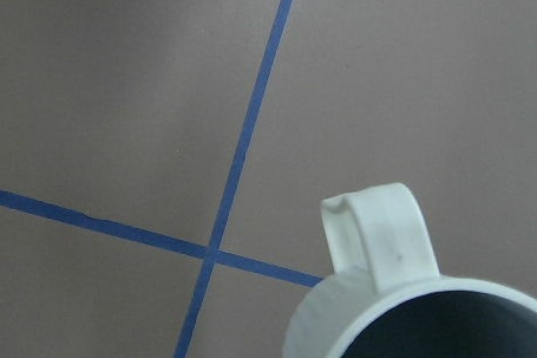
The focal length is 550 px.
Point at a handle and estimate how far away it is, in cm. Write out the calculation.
Position in the image: (375, 230)
Edges: (364, 190), (391, 287)
Span in the image = √((391 - 364)² + (287 - 190)²) = 101 px
Actual span ≈ 3.1 cm
Distance = focal length · actual span / span in the image = 550 · 3.1 / 101 = 16.9 cm
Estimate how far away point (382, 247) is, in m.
0.17
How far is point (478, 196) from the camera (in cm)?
54.7
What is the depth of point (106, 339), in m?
0.39
